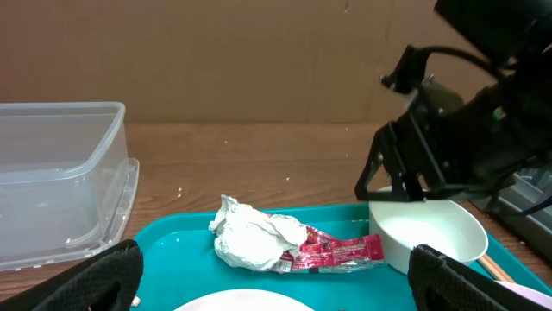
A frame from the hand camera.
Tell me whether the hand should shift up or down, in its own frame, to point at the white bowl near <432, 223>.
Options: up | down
down
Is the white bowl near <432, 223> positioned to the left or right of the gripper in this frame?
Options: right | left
right
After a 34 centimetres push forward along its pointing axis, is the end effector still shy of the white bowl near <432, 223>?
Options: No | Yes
No
